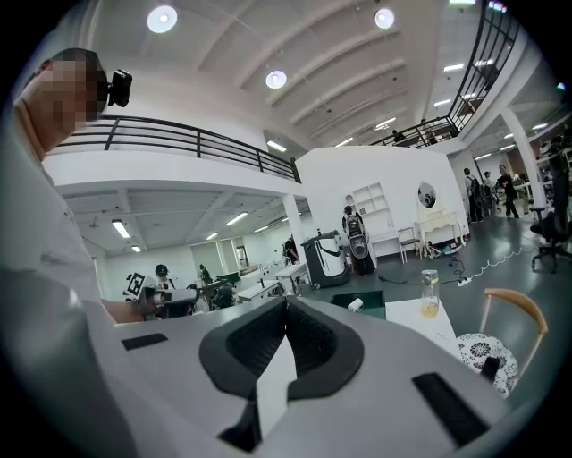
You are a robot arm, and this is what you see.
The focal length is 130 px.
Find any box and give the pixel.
<373, 310>

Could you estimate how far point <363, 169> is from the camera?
2.88 metres

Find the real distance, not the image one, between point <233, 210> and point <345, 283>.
3.57 metres

